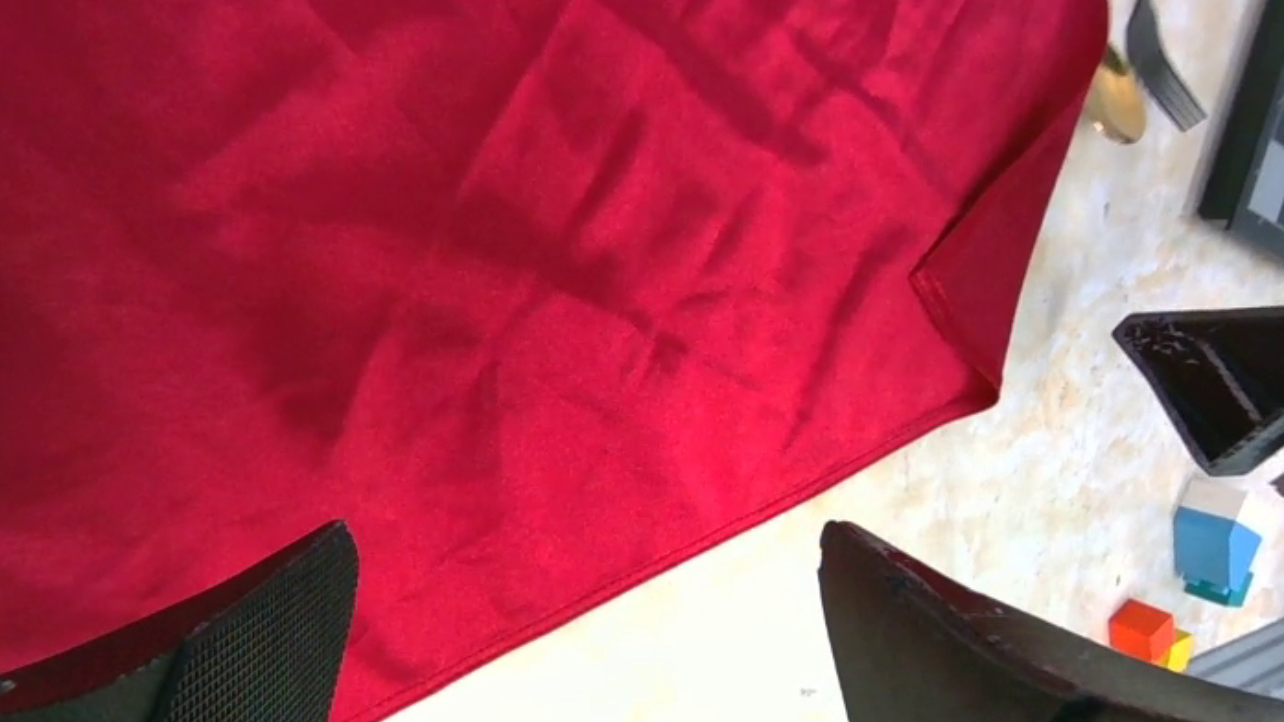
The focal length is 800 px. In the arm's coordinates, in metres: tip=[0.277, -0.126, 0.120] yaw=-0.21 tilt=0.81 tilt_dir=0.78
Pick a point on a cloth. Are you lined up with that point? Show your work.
Cloth: pixel (507, 279)
Where the gripper would land, going straight down: (408, 435)
Error right in the image ≈ 0.033 m
Error up in the image ≈ 0.046 m
Image right, in the arm's axes = (cos(yaw), sin(yaw)) = (cos(-0.21), sin(-0.21)) = (0.978, -0.208)
Image up, in the arm's axes = (-sin(yaw), cos(yaw)) = (0.208, 0.978)
Move = error right × image right + error up × image up = 0.033 × (0.978, -0.208) + 0.046 × (0.208, 0.978) = (0.042, 0.038) m
Target = tip + move = (0.277, -0.126) + (0.042, 0.038) = (0.319, -0.088) m
Length of the move = √(0.042² + 0.038²) = 0.057 m
Lined up (within 0.02 m)? 0.057 ≥ 0.02, so no
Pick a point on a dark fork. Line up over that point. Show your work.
Dark fork: pixel (1163, 81)
Where the gripper would land, going straight down: (408, 435)
Error right in the image ≈ 0.370 m
Error up in the image ≈ 0.137 m
Image right, in the arm's axes = (cos(yaw), sin(yaw)) = (cos(-0.21), sin(-0.21)) = (0.978, -0.208)
Image up, in the arm's axes = (-sin(yaw), cos(yaw)) = (0.208, 0.978)
Move = error right × image right + error up × image up = 0.370 × (0.978, -0.208) + 0.137 × (0.208, 0.978) = (0.390, 0.057) m
Target = tip + move = (0.277, -0.126) + (0.390, 0.057) = (0.667, -0.069) m
Length of the move = √(0.390² + 0.057²) = 0.394 m
Already lined up (within 0.02 m)? 0.394 ≥ 0.02, so no
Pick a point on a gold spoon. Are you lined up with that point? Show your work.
Gold spoon: pixel (1113, 104)
Where the gripper would land, going straight down: (408, 435)
Error right in the image ≈ 0.314 m
Error up in the image ≈ 0.121 m
Image right, in the arm's axes = (cos(yaw), sin(yaw)) = (cos(-0.21), sin(-0.21)) = (0.978, -0.208)
Image up, in the arm's axes = (-sin(yaw), cos(yaw)) = (0.208, 0.978)
Move = error right × image right + error up × image up = 0.314 × (0.978, -0.208) + 0.121 × (0.208, 0.978) = (0.332, 0.053) m
Target = tip + move = (0.277, -0.126) + (0.332, 0.053) = (0.609, -0.073) m
Length of the move = √(0.332² + 0.053²) = 0.336 m
Lined up (within 0.02 m)? 0.336 ≥ 0.02, so no
